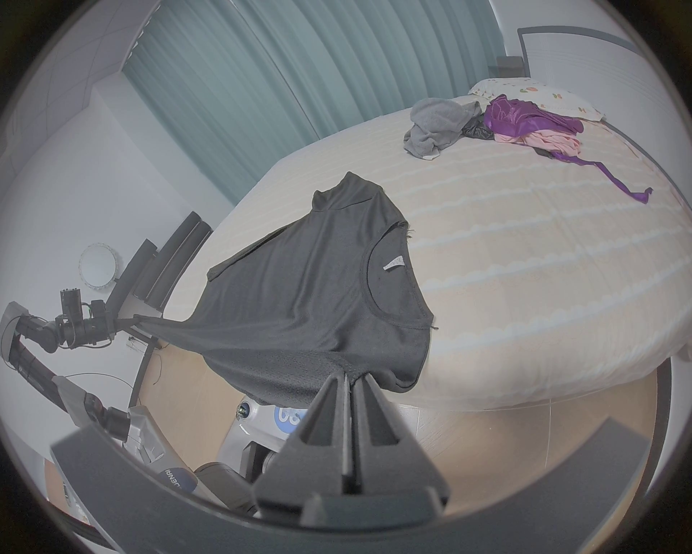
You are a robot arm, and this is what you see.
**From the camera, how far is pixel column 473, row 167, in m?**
0.318 m, roughly.

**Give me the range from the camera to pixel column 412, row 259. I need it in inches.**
10.3 in.

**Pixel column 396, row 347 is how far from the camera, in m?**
0.197 m, roughly.

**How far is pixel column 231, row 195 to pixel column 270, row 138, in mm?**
Looks like 1133 mm.

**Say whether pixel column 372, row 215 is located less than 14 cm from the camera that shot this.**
No.

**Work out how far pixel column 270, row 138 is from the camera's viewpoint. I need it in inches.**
59.7 in from the camera.

